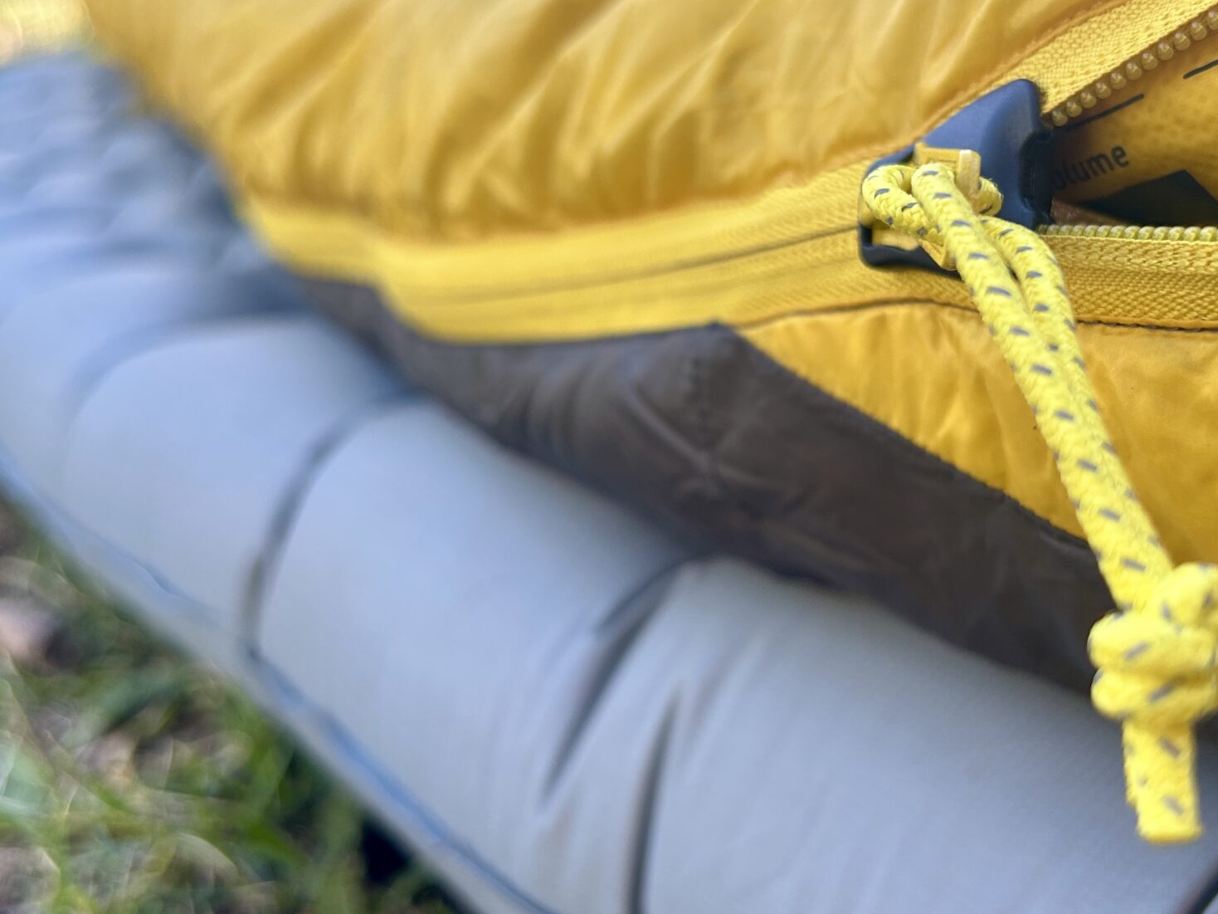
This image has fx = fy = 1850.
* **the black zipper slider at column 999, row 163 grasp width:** 1.2 cm
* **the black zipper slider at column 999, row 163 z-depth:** 16.2 cm
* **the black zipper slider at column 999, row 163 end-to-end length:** 2.0 cm
